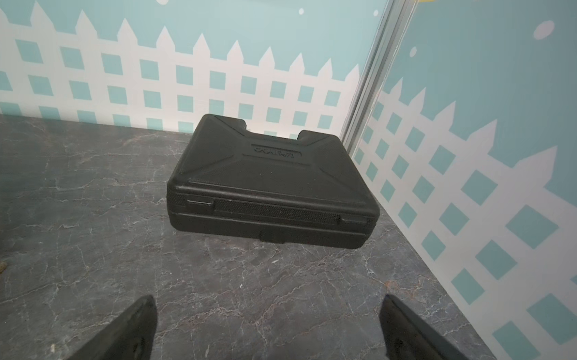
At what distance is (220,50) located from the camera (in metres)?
0.411

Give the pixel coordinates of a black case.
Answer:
[266,176]

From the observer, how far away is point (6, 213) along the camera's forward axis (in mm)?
210

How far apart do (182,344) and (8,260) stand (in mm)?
173

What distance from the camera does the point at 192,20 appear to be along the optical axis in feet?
1.242

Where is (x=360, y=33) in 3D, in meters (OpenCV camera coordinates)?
(0.134, -0.260, 0.453)

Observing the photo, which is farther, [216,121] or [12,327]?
[216,121]

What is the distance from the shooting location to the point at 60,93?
14.98 inches

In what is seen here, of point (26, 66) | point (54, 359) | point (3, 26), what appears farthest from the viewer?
point (26, 66)

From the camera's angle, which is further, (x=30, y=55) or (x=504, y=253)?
(x=30, y=55)

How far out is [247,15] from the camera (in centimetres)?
39.5

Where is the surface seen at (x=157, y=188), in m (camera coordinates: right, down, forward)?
(-0.178, 0.011, 0.294)

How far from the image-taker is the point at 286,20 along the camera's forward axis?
41.2cm

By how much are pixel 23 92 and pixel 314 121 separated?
1.805 ft

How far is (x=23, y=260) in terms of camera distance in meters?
0.182

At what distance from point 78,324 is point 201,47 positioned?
40.5 cm

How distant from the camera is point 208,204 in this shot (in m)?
0.227

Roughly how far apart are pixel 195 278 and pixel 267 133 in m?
0.358
